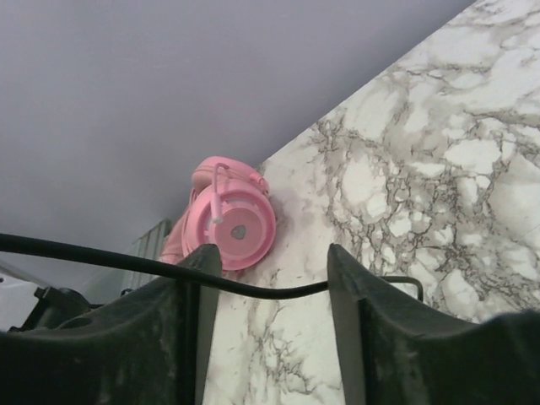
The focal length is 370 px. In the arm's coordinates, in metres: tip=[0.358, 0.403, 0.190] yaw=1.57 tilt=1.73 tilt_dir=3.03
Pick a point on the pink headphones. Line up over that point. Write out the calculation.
Pink headphones: at (227, 219)
Where the gripper would land: (426, 404)
Gap right in the image: about -0.136 m
Gap up in the image: about 0.198 m
Image right, in the arm's axes = (cos(yaw), sin(yaw)) = (cos(1.57), sin(1.57)) = (0.001, 1.000)
Image up, in the arm's axes = (-sin(yaw), cos(yaw)) = (-1.000, 0.001)
Move = gap right * image right + gap up * image up = -0.136 * (0.001, 1.000) + 0.198 * (-1.000, 0.001) = (-0.198, -0.136) m
New position = tip + move = (0.358, 0.403) + (-0.198, -0.136) = (0.160, 0.267) m
Distance to move = sqrt((-0.198)^2 + (-0.136)^2) = 0.240 m
Lined up already (within 0.02 m)? 0.240 >= 0.02, so no
